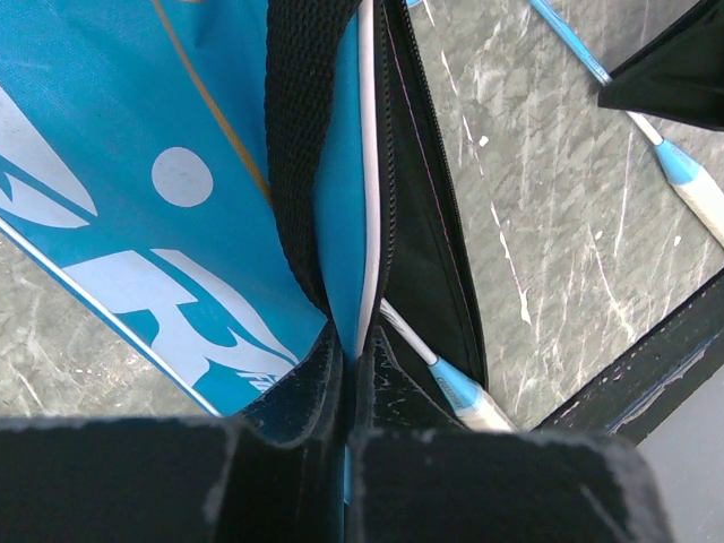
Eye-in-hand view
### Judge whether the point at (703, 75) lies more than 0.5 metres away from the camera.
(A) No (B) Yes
A

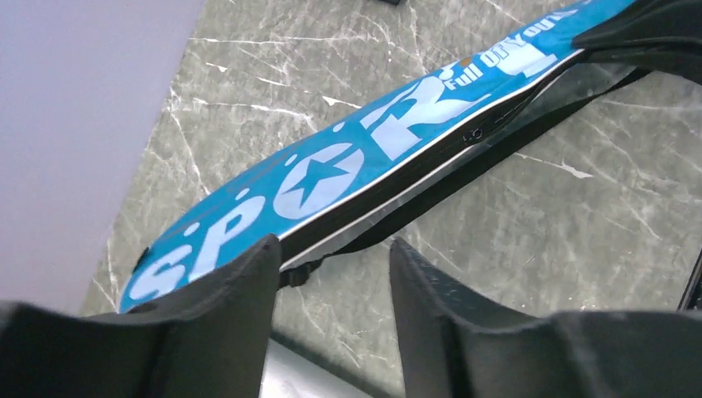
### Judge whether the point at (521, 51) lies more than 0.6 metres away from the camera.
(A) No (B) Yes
A

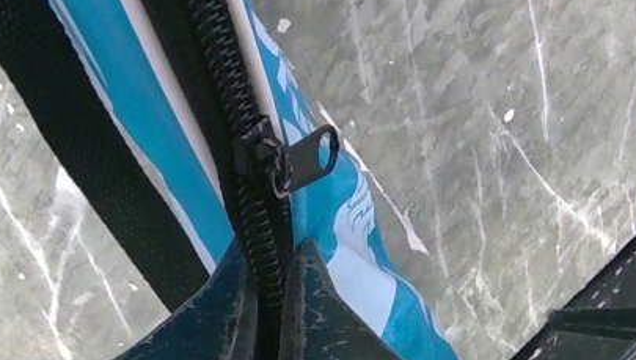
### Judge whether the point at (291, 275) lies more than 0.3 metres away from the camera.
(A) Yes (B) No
B

